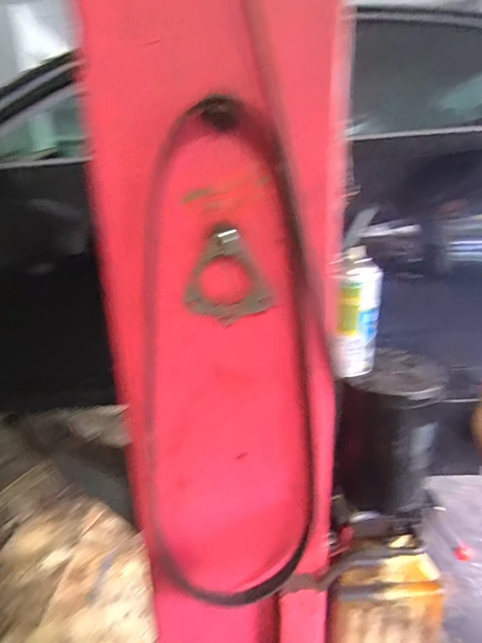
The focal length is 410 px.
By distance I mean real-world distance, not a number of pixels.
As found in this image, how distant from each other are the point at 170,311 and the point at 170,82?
24.9 centimetres

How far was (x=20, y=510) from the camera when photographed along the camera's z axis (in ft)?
7.853

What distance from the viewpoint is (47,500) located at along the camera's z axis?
2.469m

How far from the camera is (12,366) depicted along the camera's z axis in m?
1.911

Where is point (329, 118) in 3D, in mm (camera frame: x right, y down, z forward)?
(98, -225, 455)

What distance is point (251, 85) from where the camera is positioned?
42.0 centimetres

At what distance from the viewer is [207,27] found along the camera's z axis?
409 mm

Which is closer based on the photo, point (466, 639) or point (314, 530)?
point (314, 530)

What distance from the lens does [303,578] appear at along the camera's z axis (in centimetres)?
64.3

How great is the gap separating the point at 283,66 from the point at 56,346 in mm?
1794

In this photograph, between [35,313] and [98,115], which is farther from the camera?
[35,313]

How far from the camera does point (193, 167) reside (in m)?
0.460

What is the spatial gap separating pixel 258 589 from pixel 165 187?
598mm

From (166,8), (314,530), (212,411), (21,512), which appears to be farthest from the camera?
(21,512)

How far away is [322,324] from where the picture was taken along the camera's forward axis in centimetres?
52.1

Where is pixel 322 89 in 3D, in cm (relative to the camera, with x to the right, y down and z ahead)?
(8.7, -24.8, 44.0)

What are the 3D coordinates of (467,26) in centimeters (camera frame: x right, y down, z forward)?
(105.4, -137.1, 190.9)

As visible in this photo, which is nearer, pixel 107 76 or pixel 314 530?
pixel 107 76

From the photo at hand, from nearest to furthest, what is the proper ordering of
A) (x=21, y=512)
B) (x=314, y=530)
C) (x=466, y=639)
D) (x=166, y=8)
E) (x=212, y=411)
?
1. (x=166, y=8)
2. (x=212, y=411)
3. (x=314, y=530)
4. (x=466, y=639)
5. (x=21, y=512)

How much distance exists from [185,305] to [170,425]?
0.543ft

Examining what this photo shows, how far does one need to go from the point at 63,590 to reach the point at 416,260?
7.212 feet

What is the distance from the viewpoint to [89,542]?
6.770 feet

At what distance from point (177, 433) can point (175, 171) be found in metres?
0.335
